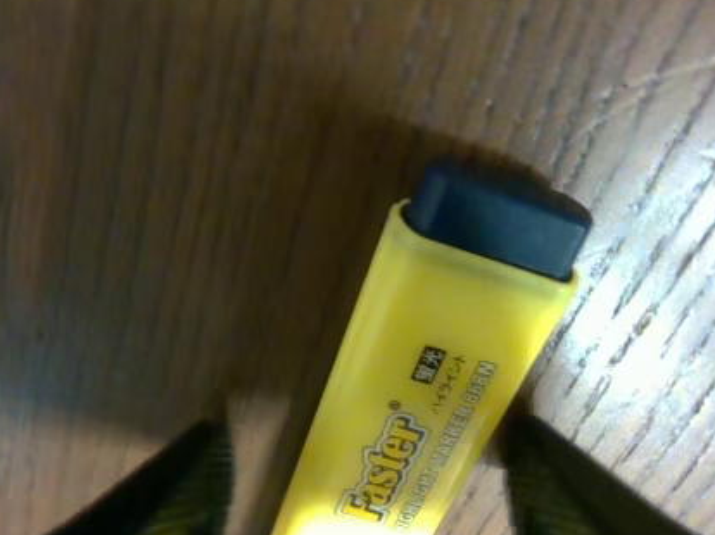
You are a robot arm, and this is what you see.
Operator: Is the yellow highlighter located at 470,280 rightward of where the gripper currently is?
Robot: yes
